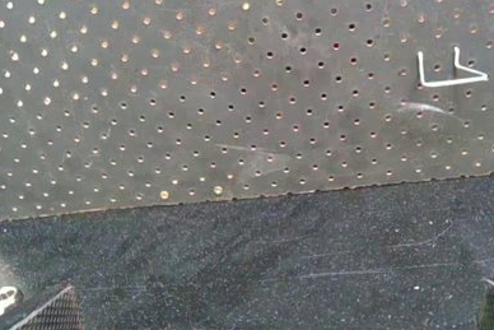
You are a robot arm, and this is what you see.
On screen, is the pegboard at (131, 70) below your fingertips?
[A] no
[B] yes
A
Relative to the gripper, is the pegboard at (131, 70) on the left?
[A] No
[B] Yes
B
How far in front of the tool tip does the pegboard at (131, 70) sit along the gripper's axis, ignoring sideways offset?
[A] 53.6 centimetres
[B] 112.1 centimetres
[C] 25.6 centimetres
C
